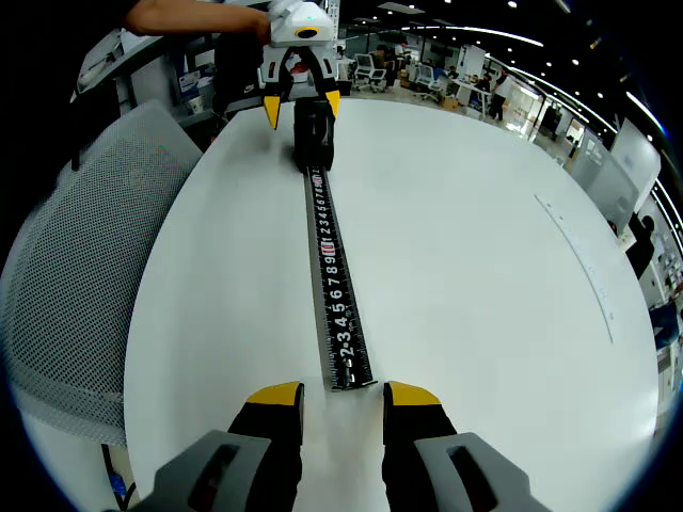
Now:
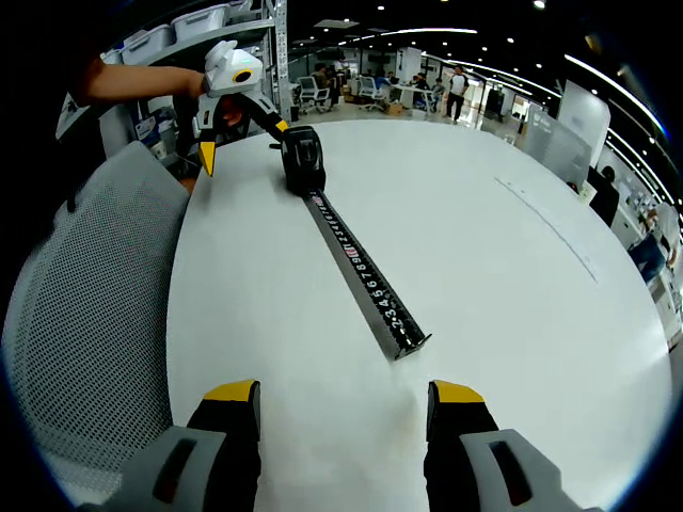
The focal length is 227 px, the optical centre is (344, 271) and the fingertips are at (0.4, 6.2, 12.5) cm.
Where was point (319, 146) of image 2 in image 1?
[331, 121]
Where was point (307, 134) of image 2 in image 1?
[320, 106]
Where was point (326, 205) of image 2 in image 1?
[324, 187]
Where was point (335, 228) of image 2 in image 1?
[322, 216]
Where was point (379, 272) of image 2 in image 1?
[350, 282]
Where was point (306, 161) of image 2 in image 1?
[312, 135]
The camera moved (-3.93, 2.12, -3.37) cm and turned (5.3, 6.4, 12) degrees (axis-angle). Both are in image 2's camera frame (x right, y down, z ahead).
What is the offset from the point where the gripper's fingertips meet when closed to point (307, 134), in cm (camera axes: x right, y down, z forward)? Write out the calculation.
In image 1: (320, 106)
Lens distortion: too large to triangulate
Estimated depth ≈ 24.4 cm
Right of the camera ≈ -4.6 cm
Down from the camera ≈ -17.1 cm
Offset = (right, down, depth) - fingertips = (-4.6, -17.1, 24.4) - (0.4, 6.2, 12.5) = (-5.0, -23.3, 11.9) cm
Between the fingers? no
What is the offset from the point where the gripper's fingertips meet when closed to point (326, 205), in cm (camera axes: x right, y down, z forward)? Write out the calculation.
In image 1: (324, 187)
Lens distortion: small
Without the rotation = (324, 187) rotated by (-5.3, -6.4, -12) degrees = (284, 217)
Shift in x = 284 - 326 = -42 px
Pixels from centre = 284 - 344 = -60 px
Depth = (focal length * move right - pixels from centre * move ahead) / shift = (227 * (-3.93) - (-60) * (-3.37)) / (-42) = (-892.11 - 202.2) / (-42) = -1094.31 / (-42) = 26.1 cm
Right of the camera ≈ -2.2 cm
Down from the camera ≈ -7.8 cm
Offset = (right, down, depth) - fingertips = (-2.2, -7.8, 26.1) - (0.4, 6.2, 12.5) = (-2.6, -14.0, 13.6) cm
Between the fingers? no
